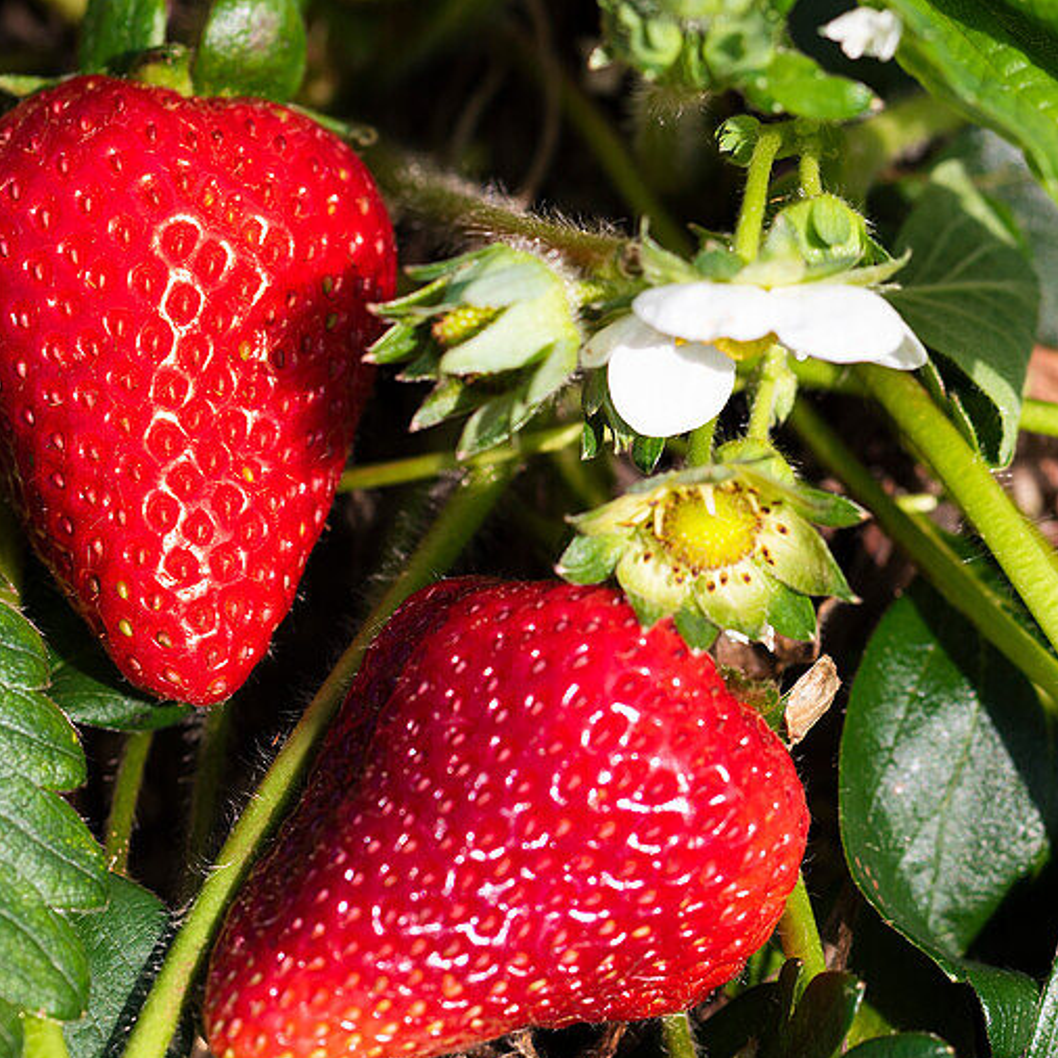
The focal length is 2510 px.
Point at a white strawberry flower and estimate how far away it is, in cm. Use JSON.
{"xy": [726, 331], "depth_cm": 16.4}
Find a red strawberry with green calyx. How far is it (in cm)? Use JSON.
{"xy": [164, 354], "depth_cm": 18.4}
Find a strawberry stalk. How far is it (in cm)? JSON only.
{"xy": [260, 826], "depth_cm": 19.3}
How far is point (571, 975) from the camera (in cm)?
18.0
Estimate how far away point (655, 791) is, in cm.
17.5
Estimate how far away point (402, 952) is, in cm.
17.5
